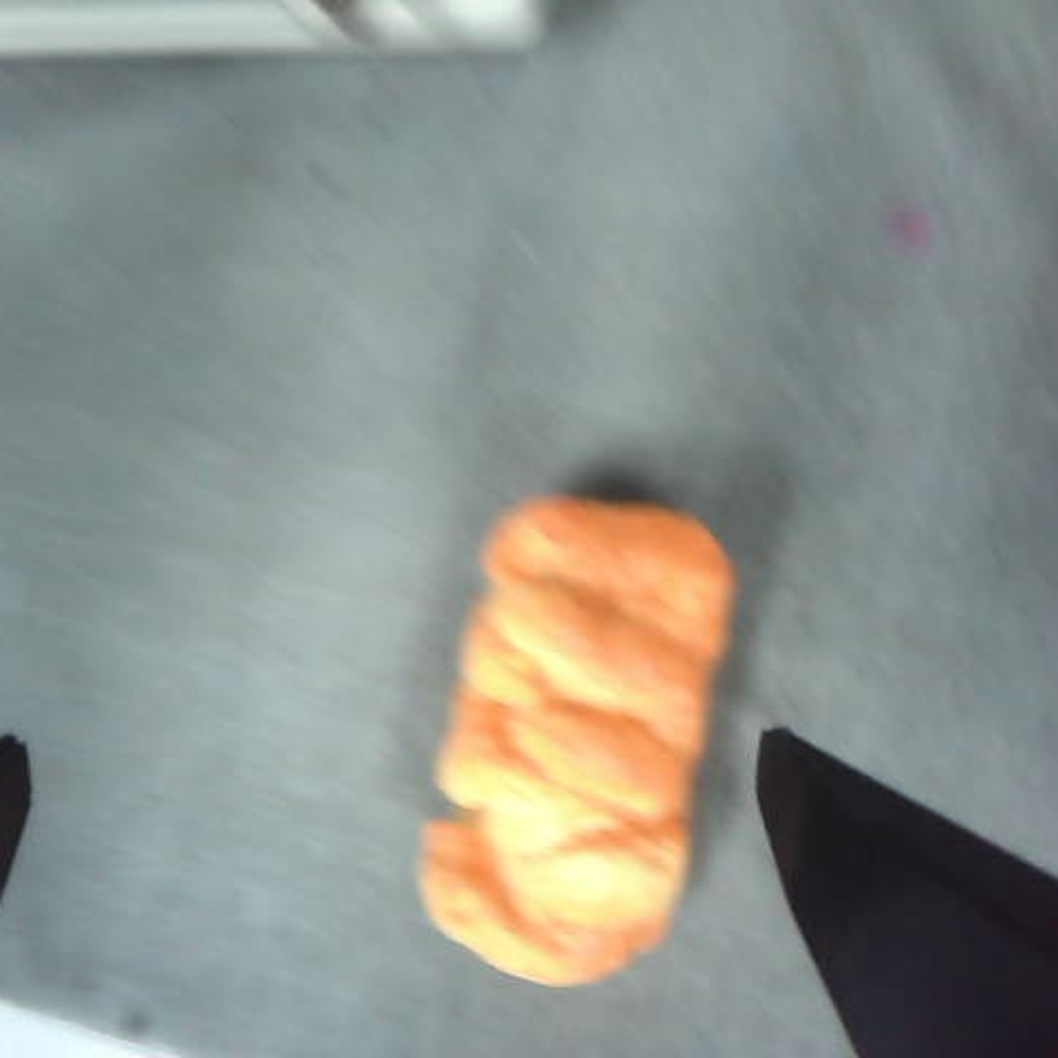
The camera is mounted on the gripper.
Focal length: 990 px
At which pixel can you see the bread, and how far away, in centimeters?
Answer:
578,739, 21.6cm
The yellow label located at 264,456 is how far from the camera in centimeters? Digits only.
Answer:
Not visible.
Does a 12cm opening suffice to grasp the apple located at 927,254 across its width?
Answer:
No apple in this image.
